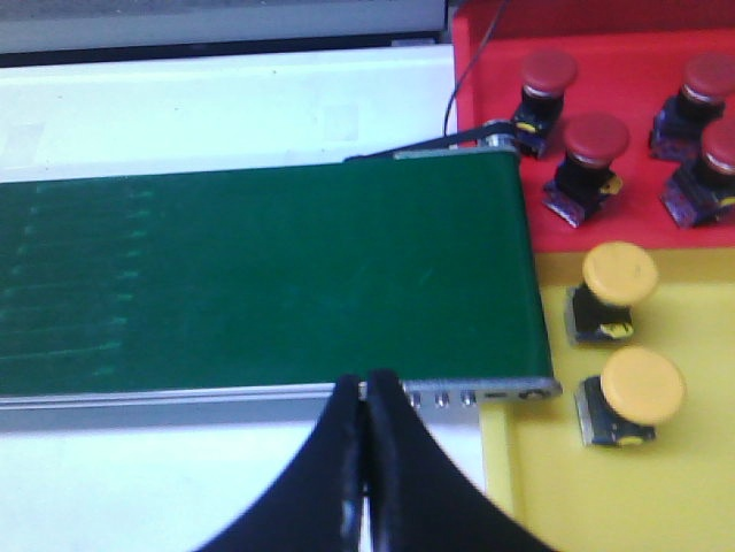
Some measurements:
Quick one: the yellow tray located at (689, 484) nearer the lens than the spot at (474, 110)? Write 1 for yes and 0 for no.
1

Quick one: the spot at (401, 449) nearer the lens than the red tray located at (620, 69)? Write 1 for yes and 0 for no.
1

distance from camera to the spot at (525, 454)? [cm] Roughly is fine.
approx. 33 centimeters

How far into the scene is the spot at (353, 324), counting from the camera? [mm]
approx. 308 millimeters

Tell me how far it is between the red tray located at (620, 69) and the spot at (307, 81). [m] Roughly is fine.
approx. 0.26 meters

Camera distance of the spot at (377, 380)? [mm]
approx. 110 millimeters

